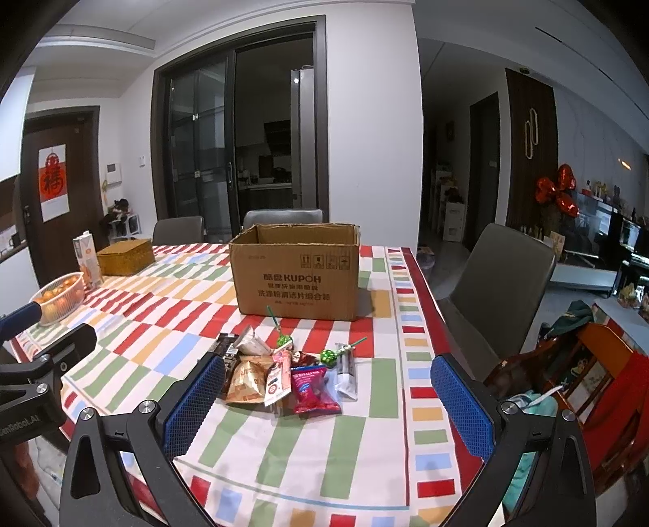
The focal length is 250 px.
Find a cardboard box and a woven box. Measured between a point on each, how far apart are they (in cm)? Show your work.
Cardboard box: at (300, 271), depth ~ 41.9 cm
Woven box: at (122, 258), depth ~ 65.1 cm
Difference in the image plane ~ 67.0 cm
Depth difference = 65.1 - 41.9 = 23.2 cm
Straight-line distance = sqrt(difference in the image plane**2 + depth difference**2) = sqrt(67.0**2 + 23.2**2) = 70.9 cm
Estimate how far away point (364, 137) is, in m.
1.339
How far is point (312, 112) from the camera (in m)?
1.422
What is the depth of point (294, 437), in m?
0.243
